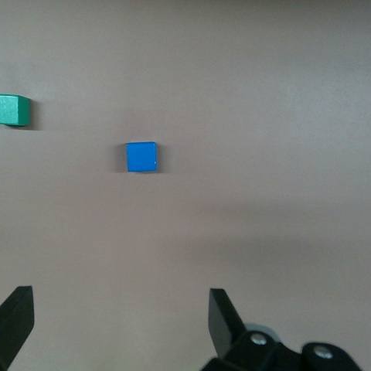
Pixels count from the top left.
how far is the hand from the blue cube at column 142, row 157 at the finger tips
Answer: 14.4 inches
